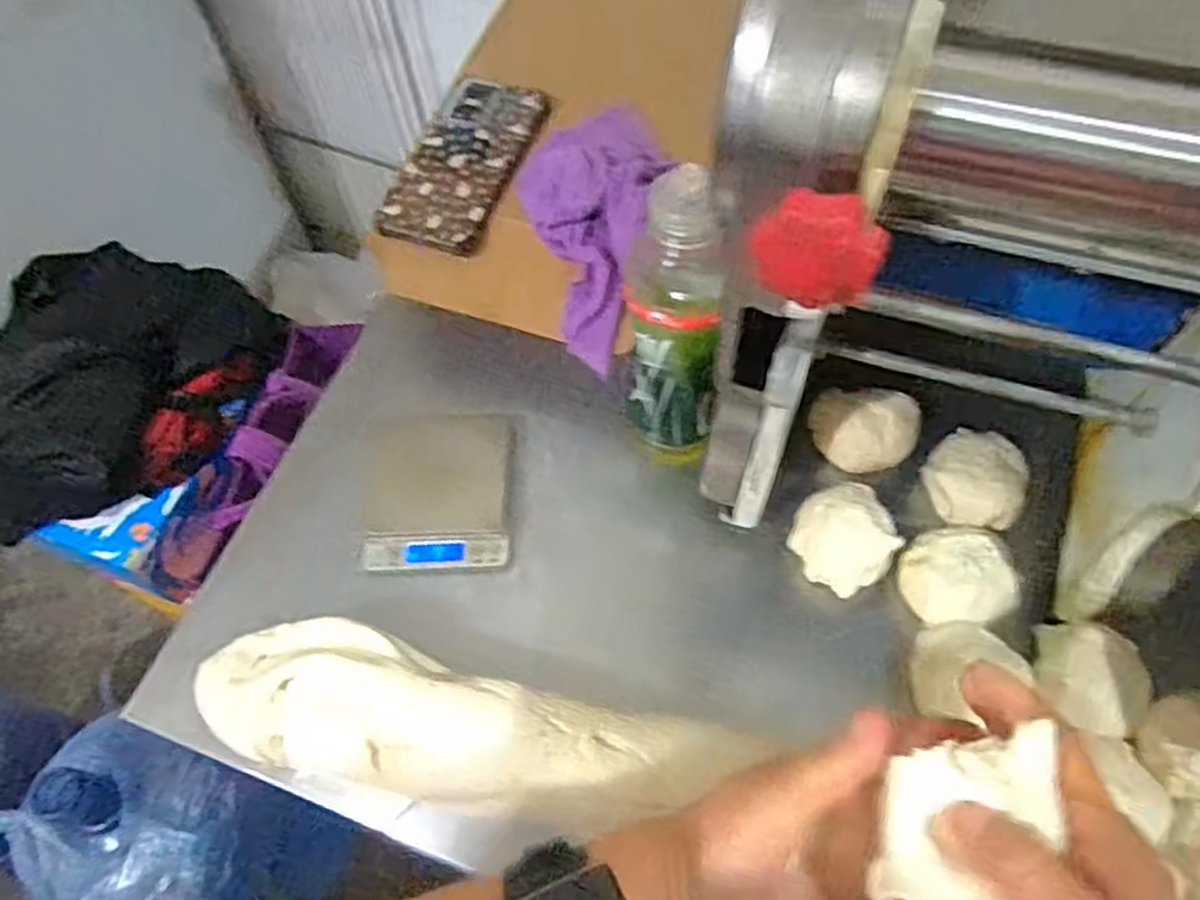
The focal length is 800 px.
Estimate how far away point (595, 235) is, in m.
0.550
